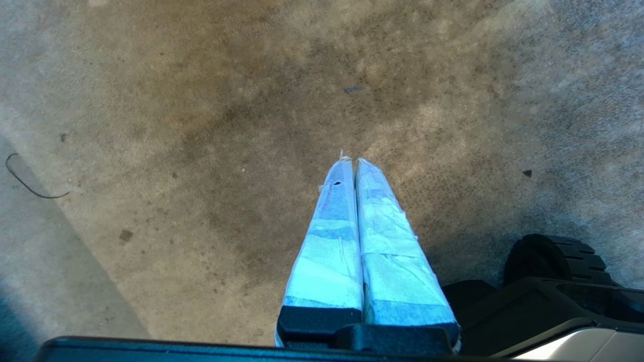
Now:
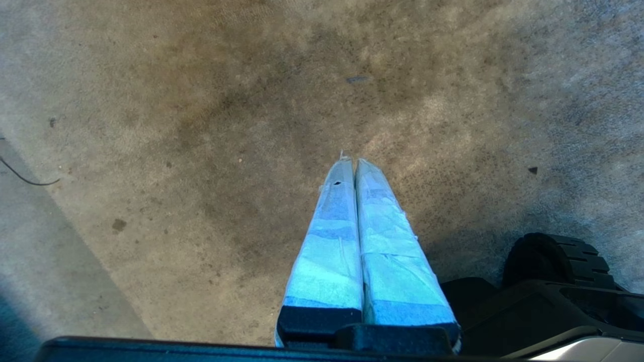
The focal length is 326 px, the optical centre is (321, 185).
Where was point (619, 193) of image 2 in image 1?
[613, 193]
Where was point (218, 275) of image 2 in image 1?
[223, 284]
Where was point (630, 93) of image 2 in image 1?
[616, 97]
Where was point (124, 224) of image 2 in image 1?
[130, 235]
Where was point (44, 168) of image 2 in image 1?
[54, 181]
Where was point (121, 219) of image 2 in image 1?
[127, 230]
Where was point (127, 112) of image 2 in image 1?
[135, 126]
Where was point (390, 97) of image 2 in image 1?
[386, 106]
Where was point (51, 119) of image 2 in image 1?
[62, 135]
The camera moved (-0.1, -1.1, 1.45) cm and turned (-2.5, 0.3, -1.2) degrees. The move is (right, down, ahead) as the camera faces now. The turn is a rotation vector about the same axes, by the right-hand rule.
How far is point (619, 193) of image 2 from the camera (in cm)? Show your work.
In image 1: (613, 193)
Lens distortion: small
Without the rotation = (613, 193) rotated by (2.5, -0.3, 1.2) degrees = (610, 185)
Parallax in x = 610 − 619 = -9 px, too small to triangulate
Depth ≈ 48.3 cm
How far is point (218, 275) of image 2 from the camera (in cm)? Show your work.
In image 1: (223, 284)
Lens distortion: small
Without the rotation = (223, 284) rotated by (2.5, -0.3, 1.2) degrees = (220, 267)
Parallax in y = 267 − 275 = -8 px, too small to triangulate
Depth ≈ 54.2 cm
